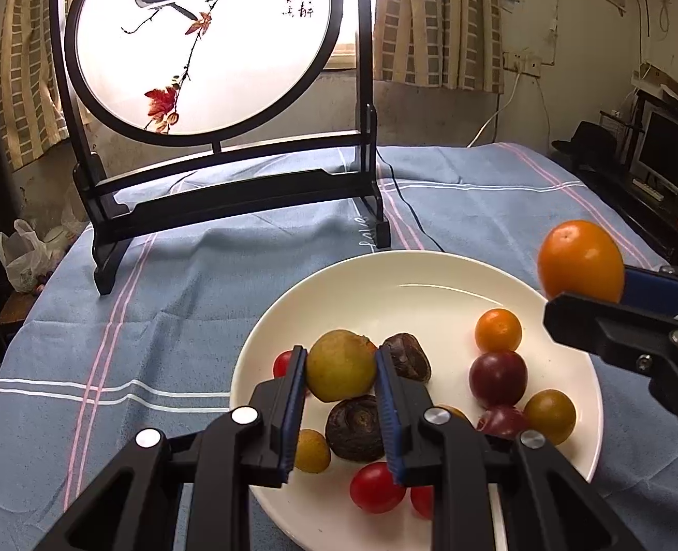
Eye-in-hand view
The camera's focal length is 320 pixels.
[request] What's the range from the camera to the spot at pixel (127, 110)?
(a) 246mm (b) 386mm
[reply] a
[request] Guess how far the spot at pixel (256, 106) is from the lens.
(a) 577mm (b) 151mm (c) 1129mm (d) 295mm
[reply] d
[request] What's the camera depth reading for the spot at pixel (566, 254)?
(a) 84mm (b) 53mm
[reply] a
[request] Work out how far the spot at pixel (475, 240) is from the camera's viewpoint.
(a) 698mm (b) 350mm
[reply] b
